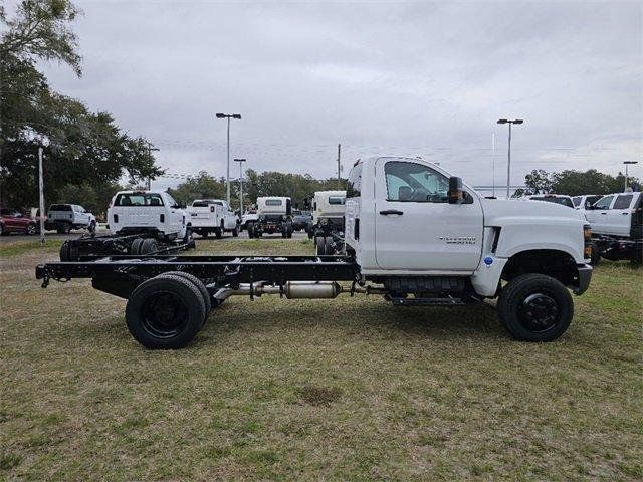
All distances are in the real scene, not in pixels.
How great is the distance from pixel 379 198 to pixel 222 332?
2.40 metres

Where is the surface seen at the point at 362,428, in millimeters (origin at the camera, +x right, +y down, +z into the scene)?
(280, 1289, 3451)

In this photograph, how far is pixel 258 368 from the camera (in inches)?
183

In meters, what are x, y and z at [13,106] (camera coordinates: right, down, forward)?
(-15.82, -6.89, 25.78)

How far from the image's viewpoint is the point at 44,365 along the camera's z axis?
15.5 feet

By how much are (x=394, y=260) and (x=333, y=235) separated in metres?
3.75

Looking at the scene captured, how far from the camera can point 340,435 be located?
11.0 feet

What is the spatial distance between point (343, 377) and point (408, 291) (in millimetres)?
1605

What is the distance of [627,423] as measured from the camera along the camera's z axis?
355 centimetres

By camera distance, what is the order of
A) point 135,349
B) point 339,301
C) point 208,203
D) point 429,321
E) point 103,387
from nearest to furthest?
1. point 103,387
2. point 135,349
3. point 429,321
4. point 339,301
5. point 208,203

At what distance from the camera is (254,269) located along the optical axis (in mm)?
5840

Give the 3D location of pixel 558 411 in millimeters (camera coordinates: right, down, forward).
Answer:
(1764, 1270, 3740)

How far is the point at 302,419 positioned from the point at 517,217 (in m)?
3.34

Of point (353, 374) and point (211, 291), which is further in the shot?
point (211, 291)

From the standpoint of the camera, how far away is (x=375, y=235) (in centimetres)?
551

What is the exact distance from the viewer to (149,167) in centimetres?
3531

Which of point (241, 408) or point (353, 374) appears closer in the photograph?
point (241, 408)

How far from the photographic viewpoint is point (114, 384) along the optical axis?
4270 millimetres

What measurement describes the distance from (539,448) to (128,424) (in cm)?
275

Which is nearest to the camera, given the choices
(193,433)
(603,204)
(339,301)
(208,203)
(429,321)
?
(193,433)

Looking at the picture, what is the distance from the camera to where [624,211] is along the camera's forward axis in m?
12.3

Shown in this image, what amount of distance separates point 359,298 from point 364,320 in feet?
4.71

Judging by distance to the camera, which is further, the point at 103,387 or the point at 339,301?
the point at 339,301
